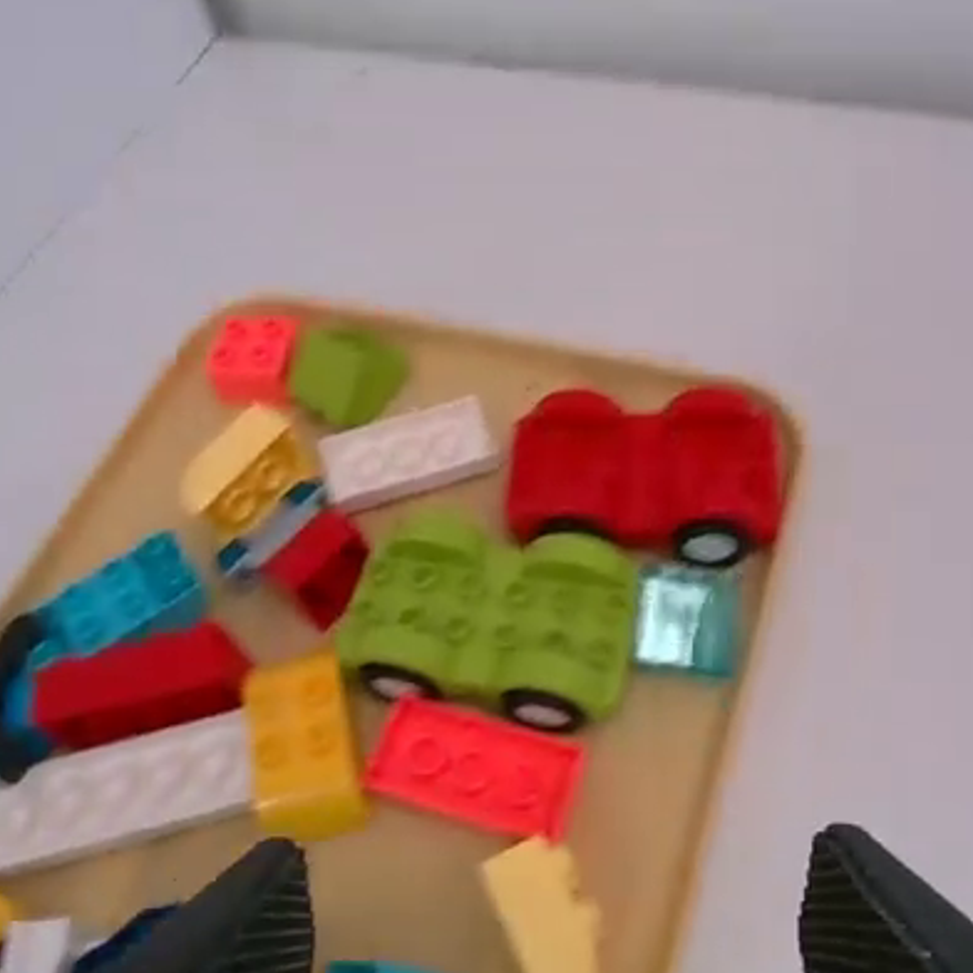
- In this photo, with respect to the yellow-orange block at column 246, row 467, does the red block at column 480, row 765 appear left or right?
= right
- Going by the photo, to move the white block at column 413, row 455 to where the yellow-orange block at column 246, row 467 is, would you go right or left?
= left
- Which side of the yellow block at column 304, row 743 are the jaws on in the picture, left or right?
= right
- If the gripper were moved 0.6 metres forward, would its fingertips stop short of the white block at column 413, row 455? Reply YES or NO.
= NO
